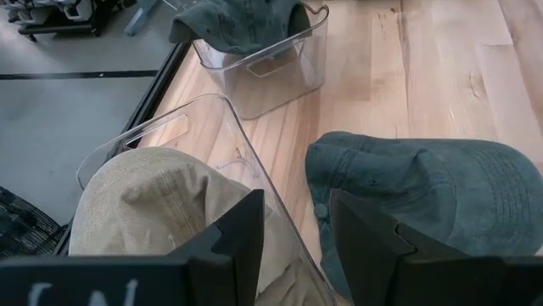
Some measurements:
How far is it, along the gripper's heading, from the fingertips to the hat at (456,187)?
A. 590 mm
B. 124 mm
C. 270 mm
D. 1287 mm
B

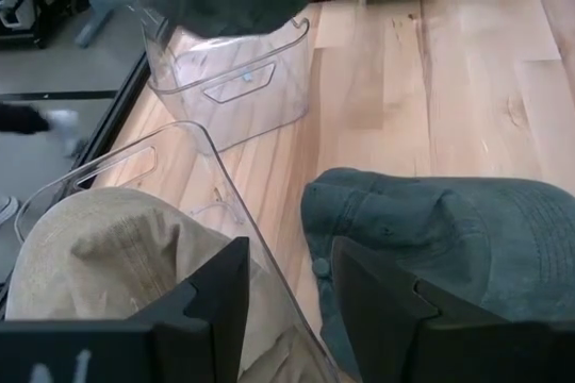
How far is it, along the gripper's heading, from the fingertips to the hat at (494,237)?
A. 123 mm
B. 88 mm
A

